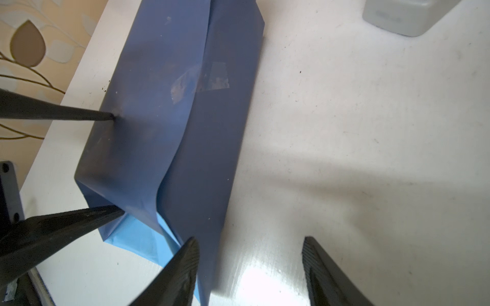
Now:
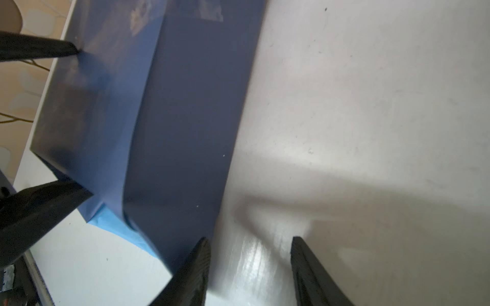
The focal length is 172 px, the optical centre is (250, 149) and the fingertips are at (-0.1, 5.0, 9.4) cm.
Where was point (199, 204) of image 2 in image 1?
[210, 216]
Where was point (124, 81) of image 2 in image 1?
[163, 130]
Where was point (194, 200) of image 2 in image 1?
[206, 212]
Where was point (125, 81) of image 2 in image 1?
[164, 131]
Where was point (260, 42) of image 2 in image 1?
[255, 91]
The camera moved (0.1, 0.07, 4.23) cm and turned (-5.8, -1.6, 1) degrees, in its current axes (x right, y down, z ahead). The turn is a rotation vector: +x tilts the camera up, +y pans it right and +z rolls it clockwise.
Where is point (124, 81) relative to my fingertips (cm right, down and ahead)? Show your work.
In image 1: (163, 130)
Lens distortion: small
Without the rotation = (163, 130) rotated by (5.8, 1.6, -1) degrees = (167, 114)
Disparity in x = 167 - 124 = 43 px
Pixels from centre = 167 - 250 = -83 px
Depth = (focal length * move right - pixels from centre * move ahead) / disparity = (172 * 0.1 - (-83) * 4.23) / 43 = (17.2 - (-351.09)) / 43 = 368.29 / 43 = 8.6 cm
Right of the camera ≈ -6.3 cm
Down from the camera ≈ -3.2 cm
Offset = (right, down, depth) - fingertips = (-6.3, -3.2, 8.6) - (-0.1, 5.0, 9.4) = (-6.2, -8.2, -0.8) cm
Between the fingers? no
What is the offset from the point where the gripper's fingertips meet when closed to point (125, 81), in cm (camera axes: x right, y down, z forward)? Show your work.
In image 1: (164, 131)
Lens distortion: small
Without the rotation = (164, 131) rotated by (5.8, 1.6, -1) degrees = (168, 115)
Disparity in x = 168 - 125 = 43 px
Pixels from centre = 168 - 250 = -82 px
Depth = (focal length * move right - pixels from centre * move ahead) / disparity = (172 * 0.1 - (-82) * 4.23) / 43 = (17.2 - (-346.86)) / 43 = 364.06 / 43 = 8.5 cm
Right of the camera ≈ -6.2 cm
Down from the camera ≈ -3.1 cm
Offset = (right, down, depth) - fingertips = (-6.2, -3.1, 8.5) - (-0.1, 5.0, 9.4) = (-6.1, -8.1, -0.9) cm
Between the fingers? no
